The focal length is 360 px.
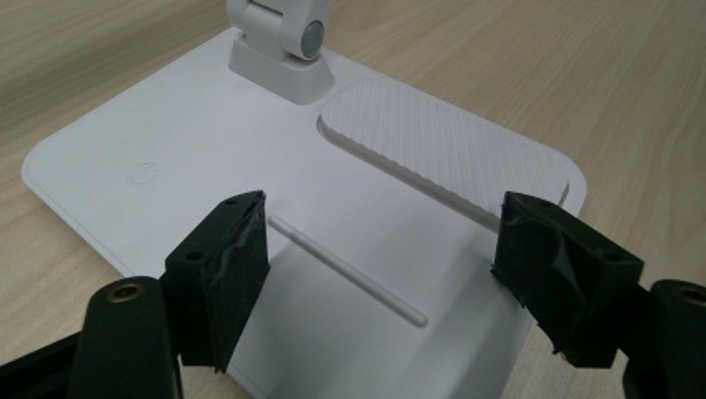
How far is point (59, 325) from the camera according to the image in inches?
4.25

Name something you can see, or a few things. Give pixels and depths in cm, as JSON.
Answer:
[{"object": "faint embossed touch symbol", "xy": [147, 173], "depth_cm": 12.8}]

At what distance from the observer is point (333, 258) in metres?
0.11

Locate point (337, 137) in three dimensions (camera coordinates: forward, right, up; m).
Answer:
(0.137, -0.006, 0.024)

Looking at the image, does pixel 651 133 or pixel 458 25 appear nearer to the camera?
pixel 651 133

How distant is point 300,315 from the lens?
0.09 metres

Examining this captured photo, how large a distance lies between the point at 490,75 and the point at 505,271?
13.5 cm

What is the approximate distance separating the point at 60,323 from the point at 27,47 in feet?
0.55

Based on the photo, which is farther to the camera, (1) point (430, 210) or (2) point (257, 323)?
(1) point (430, 210)

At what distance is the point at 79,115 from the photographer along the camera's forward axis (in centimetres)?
16.2

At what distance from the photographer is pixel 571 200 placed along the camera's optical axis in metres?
0.12

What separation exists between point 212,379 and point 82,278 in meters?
0.07

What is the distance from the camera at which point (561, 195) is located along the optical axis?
0.389 feet

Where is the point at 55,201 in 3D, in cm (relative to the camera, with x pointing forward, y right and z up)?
(12.0, -9.9, -0.1)

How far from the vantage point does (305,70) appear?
144 mm

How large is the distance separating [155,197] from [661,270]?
0.581 ft

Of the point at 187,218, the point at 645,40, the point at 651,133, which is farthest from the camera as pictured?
the point at 645,40

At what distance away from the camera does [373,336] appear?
0.09m
